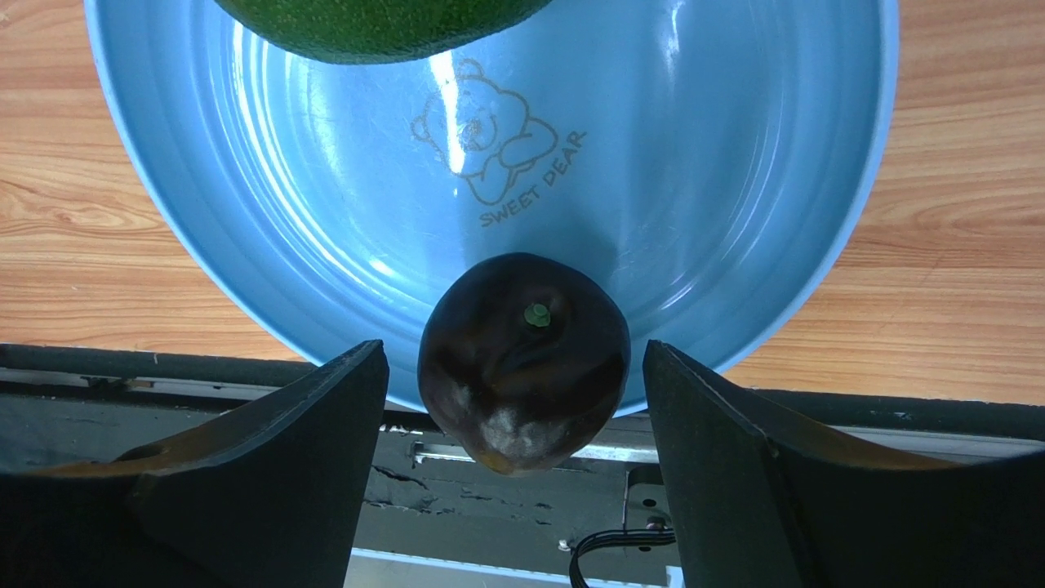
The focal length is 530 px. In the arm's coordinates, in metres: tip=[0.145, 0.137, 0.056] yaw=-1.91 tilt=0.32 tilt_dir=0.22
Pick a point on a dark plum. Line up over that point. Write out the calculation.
Dark plum: pixel (524, 359)
Going straight down, the gripper lands at: (513, 352)
Offset right in the image ≈ 0.005 m
Offset up in the image ≈ 0.005 m
Image right, in the arm's axes = (cos(yaw), sin(yaw)) = (cos(-1.91), sin(-1.91)) = (-0.333, -0.943)
Image up, in the arm's axes = (-sin(yaw), cos(yaw)) = (0.943, -0.333)
Move = offset right × image right + offset up × image up = 0.005 × (-0.333, -0.943) + 0.005 × (0.943, -0.333) = (0.003, -0.006) m
New position = tip + move = (0.145, 0.137) + (0.003, -0.006) = (0.148, 0.131) m
Distance to move = √(0.003² + (-0.006)²) = 0.007 m
Lined up already (within 0.02 m)? 0.007 < 0.02, so yes
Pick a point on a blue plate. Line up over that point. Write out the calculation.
Blue plate: pixel (760, 184)
Going straight down, the gripper lands at: (513, 352)
Offset right in the image ≈ 0.063 m
Offset up in the image ≈ 0.040 m
Image right, in the arm's axes = (cos(yaw), sin(yaw)) = (cos(-1.91), sin(-1.91)) = (-0.333, -0.943)
Image up, in the arm's axes = (-sin(yaw), cos(yaw)) = (0.943, -0.333)
Move = offset right × image right + offset up × image up = 0.063 × (-0.333, -0.943) + 0.040 × (0.943, -0.333) = (0.017, -0.073) m
New position = tip + move = (0.145, 0.137) + (0.017, -0.073) = (0.162, 0.064) m
Distance to move = √(0.017² + (-0.073)²) = 0.075 m
Lined up already (within 0.02 m)? 0.075 ≥ 0.02, so no
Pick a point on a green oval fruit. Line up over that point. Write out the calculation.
Green oval fruit: pixel (380, 25)
Going straight down, the gripper lands at: (513, 352)
Offset right in the image ≈ -0.019 m
Offset up in the image ≈ 0.086 m
Image right, in the arm's axes = (cos(yaw), sin(yaw)) = (cos(-1.91), sin(-1.91)) = (-0.333, -0.943)
Image up, in the arm's axes = (-sin(yaw), cos(yaw)) = (0.943, -0.333)
Move = offset right × image right + offset up × image up = -0.019 × (-0.333, -0.943) + 0.086 × (0.943, -0.333) = (0.087, -0.011) m
New position = tip + move = (0.145, 0.137) + (0.087, -0.011) = (0.232, 0.126) m
Distance to move = √(0.087² + (-0.011)²) = 0.088 m
Lined up already (within 0.02 m)? 0.088 ≥ 0.02, so no
